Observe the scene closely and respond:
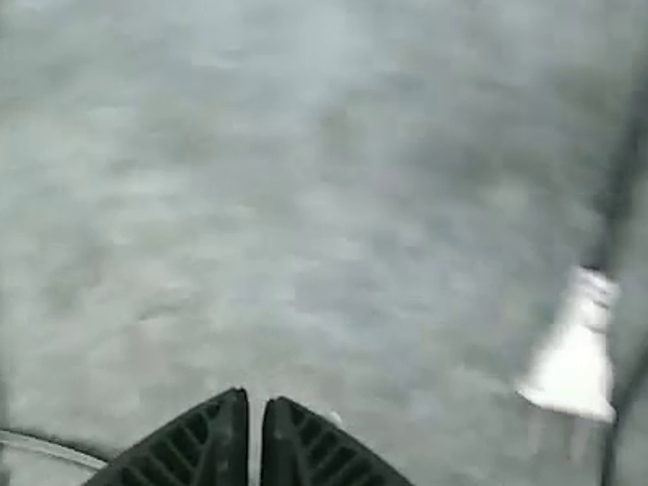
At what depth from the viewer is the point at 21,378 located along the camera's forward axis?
0.21 meters

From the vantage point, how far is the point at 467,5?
198 mm

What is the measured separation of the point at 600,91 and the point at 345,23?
0.230 ft

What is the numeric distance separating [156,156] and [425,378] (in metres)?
0.10

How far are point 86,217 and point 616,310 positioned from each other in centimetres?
15.4

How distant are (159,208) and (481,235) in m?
0.09

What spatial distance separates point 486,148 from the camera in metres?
0.21

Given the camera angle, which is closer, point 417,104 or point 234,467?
point 234,467

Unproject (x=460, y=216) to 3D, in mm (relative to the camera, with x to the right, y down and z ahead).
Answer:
(38, -7, 209)

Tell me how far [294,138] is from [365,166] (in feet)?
0.07

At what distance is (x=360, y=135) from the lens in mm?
204

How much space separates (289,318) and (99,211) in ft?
0.20

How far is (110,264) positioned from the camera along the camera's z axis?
0.21 metres

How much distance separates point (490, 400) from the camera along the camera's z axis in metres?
0.22

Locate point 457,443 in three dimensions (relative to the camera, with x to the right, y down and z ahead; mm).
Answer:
(41, 61, 224)

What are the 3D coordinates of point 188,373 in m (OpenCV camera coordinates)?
(-0.040, 0.039, 0.216)

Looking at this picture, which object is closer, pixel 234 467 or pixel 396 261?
pixel 234 467

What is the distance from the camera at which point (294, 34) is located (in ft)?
0.65

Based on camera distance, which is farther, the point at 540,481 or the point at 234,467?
the point at 540,481

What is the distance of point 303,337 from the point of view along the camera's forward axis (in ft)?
0.71

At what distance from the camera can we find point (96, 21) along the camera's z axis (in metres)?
0.19
